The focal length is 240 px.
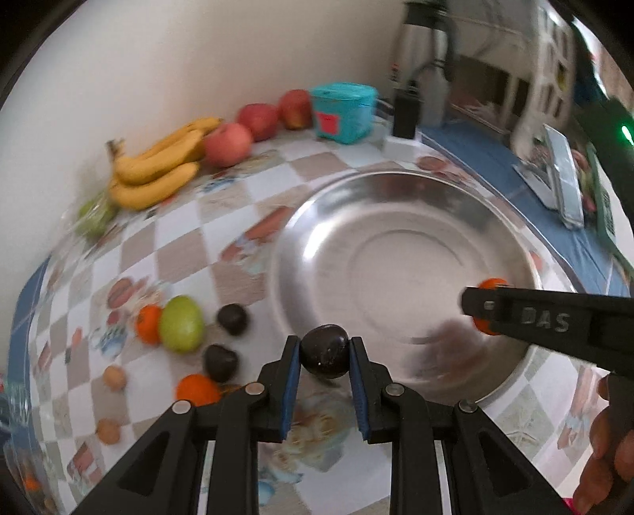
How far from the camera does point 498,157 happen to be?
0.311 meters

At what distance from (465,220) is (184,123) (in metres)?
0.483

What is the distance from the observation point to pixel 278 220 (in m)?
0.248

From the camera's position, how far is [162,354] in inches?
7.07

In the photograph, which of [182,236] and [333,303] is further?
[182,236]

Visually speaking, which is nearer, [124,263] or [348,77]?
[124,263]

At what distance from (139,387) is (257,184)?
10.53 inches

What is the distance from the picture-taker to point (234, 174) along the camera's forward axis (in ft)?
1.002

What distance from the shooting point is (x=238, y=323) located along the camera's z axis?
0.175 metres

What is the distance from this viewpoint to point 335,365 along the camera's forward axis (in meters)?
0.111

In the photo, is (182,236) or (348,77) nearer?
(182,236)

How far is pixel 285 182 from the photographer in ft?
0.924

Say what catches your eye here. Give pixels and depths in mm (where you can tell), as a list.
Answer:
- dark plum [325, 351]: 111 mm
- checked tablecloth [178, 254]: 237 mm
- steel flask [424, 52]
- teal box [343, 111]: 280 mm
- green fruit [182, 324]: 161 mm

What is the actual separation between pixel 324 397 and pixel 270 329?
0.068 metres

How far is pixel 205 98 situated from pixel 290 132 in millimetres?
183

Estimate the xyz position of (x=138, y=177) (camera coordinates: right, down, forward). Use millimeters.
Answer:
(-274, -152, 264)

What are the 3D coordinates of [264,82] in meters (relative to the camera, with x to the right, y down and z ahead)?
(-0.108, -0.373, 0.344)

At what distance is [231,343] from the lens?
0.183 meters
